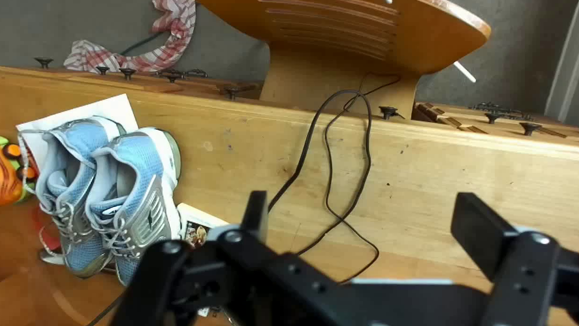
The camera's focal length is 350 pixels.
### Which is more close to camera, the surface at 206,91 or the surface at 89,224? Answer in a sentence.
The surface at 89,224 is nearer.

### Quick one: depth of the surface at 367,311? Tell me briefly.
7.4 cm, roughly.

### Estimate depth: the surface at 391,255. Tell me briefly.
Depth: 52.4 cm.

### Tell me if the surface at 58,12 is farther away than the surface at 261,34. (Y/N)
Y

### How much distance separates the camera from the surface at 197,60? Tell me briefly.
130.9 cm or so.

